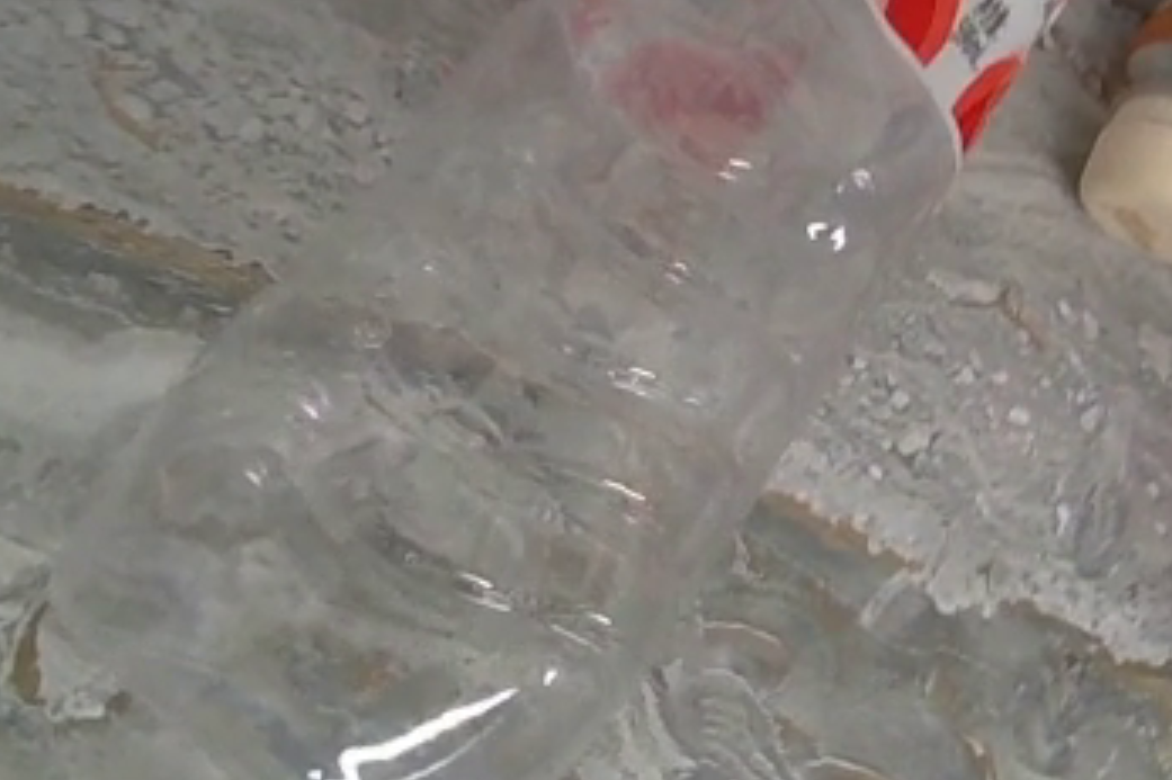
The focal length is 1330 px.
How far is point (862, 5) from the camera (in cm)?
15.9
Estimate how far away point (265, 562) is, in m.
0.133
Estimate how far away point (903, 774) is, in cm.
21.4
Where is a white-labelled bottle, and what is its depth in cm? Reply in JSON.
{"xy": [430, 504], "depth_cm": 13.5}
